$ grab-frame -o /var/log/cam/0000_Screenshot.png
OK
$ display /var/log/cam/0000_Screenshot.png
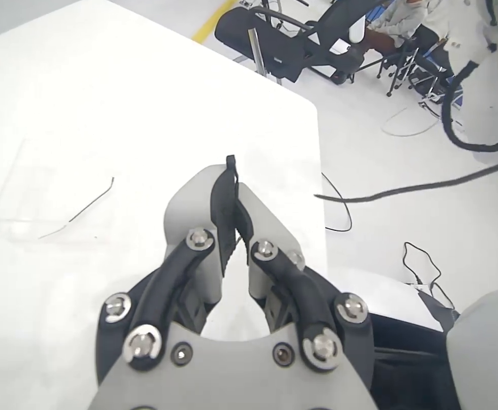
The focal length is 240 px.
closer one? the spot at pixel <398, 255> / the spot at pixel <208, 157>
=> The spot at pixel <208, 157>.
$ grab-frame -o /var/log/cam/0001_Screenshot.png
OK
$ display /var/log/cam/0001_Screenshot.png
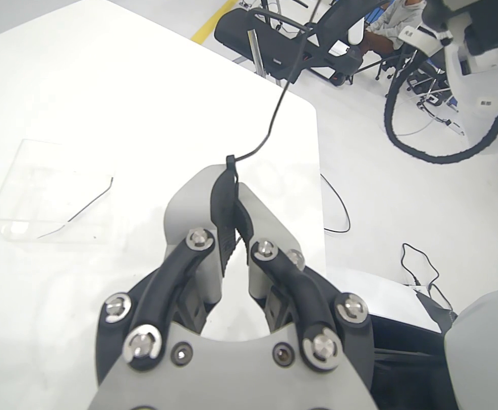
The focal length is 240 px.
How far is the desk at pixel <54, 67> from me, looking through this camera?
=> About 32.6 centimetres.
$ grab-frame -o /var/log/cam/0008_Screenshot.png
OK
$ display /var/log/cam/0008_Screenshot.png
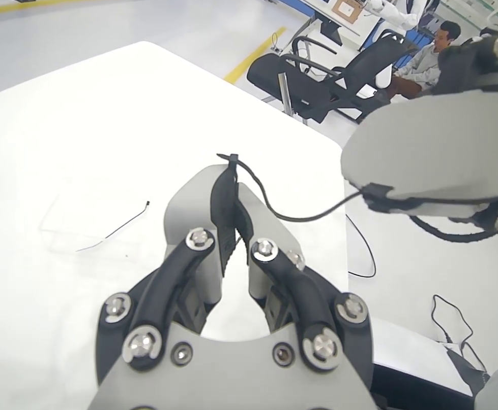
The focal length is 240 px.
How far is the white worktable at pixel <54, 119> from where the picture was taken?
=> About 32.2 centimetres.
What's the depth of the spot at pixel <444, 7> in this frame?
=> About 423.9 centimetres.
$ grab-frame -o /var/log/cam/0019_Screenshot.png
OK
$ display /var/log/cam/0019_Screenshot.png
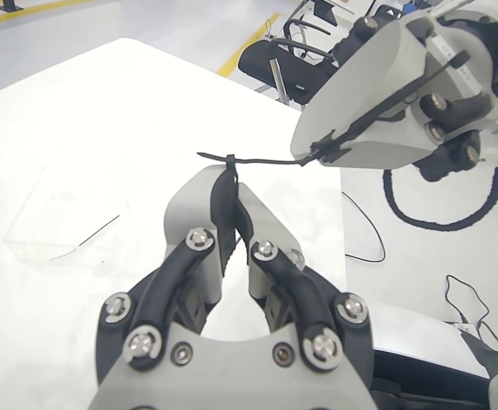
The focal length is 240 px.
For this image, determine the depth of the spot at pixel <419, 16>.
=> About 11.4 centimetres.
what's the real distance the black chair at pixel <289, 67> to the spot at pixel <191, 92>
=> About 81.6 centimetres.
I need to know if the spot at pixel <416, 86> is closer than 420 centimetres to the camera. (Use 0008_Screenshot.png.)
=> Yes.
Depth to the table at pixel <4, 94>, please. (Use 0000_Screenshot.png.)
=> About 26.9 centimetres.
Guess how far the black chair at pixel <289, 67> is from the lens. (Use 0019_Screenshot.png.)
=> About 112.2 centimetres.
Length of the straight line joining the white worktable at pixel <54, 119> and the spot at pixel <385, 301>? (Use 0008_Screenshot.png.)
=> About 148.5 centimetres.
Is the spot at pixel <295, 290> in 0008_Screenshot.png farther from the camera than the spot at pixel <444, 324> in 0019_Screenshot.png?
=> No.
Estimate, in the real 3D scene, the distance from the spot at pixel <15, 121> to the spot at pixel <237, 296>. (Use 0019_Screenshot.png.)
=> About 39.5 centimetres.
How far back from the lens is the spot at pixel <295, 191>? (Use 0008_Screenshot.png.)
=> About 45.6 centimetres.
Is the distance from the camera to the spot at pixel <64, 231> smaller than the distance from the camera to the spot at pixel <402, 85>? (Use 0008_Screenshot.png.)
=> Yes.
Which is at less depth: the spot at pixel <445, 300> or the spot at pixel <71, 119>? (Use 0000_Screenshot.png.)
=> The spot at pixel <71, 119>.
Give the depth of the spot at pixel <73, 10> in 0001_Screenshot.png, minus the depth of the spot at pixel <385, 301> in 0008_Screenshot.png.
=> -86.6 centimetres.
